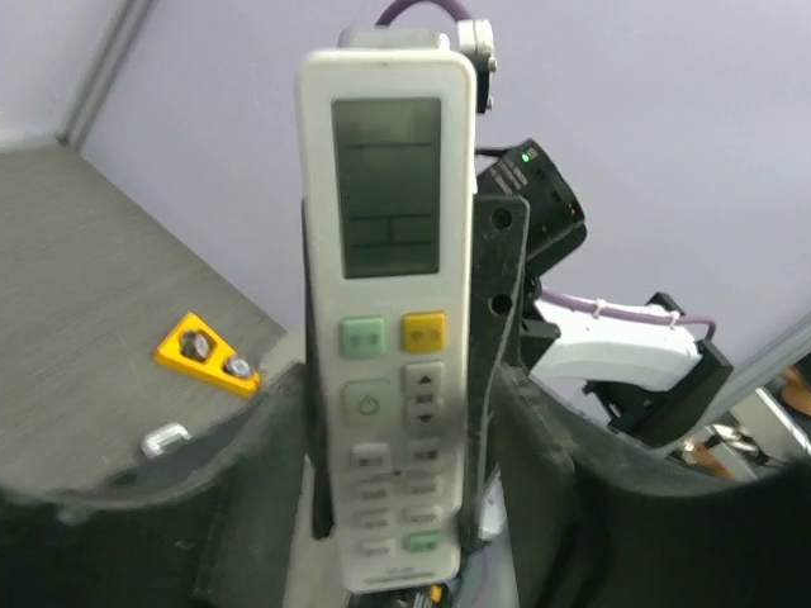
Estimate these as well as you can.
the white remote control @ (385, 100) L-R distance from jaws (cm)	0.3 left
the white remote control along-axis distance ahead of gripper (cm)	1.4
